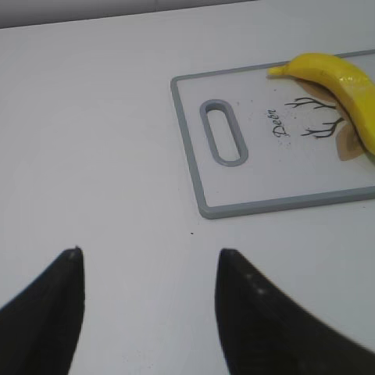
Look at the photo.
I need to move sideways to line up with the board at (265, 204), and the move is 11.9 centimetres to the right.
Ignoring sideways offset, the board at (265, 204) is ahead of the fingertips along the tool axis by 25.1 centimetres.
